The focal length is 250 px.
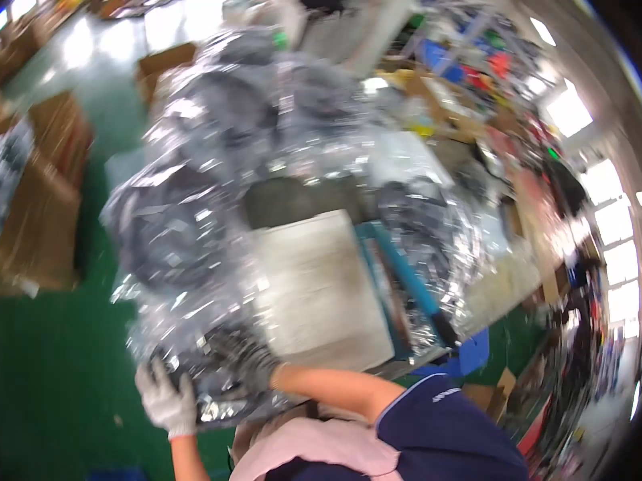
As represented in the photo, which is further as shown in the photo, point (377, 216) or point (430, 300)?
point (377, 216)

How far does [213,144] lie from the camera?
0.424 m

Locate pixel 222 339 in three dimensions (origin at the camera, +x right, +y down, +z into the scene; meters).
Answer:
(-0.200, 0.202, 0.447)

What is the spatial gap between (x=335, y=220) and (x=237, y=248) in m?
0.293

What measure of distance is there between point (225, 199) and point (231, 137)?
137 mm

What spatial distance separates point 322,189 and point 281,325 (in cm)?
39.6

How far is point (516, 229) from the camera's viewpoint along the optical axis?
3.700 feet

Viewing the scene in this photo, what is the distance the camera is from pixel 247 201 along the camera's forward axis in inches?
25.54

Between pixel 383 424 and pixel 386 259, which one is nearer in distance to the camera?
pixel 383 424

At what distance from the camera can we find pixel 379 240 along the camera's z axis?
612 mm

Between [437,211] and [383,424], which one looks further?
[437,211]

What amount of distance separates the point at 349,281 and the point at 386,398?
0.318 meters

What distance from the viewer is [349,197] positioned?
28.40 inches

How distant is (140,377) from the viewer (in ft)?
1.094

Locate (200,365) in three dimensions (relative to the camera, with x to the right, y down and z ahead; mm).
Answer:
(-232, 246, 397)

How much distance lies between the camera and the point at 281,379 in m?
0.398

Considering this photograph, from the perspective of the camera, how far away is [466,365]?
1036 millimetres

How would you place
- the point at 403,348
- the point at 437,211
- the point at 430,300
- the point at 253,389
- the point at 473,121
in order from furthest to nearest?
the point at 473,121, the point at 437,211, the point at 403,348, the point at 430,300, the point at 253,389

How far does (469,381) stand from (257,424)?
2095 millimetres

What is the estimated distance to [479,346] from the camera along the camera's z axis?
1.064 m

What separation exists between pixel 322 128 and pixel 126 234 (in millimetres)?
467

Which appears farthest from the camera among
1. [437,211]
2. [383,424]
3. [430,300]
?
[437,211]

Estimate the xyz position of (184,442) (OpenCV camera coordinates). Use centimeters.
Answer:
(-24.5, 37.9, 28.7)
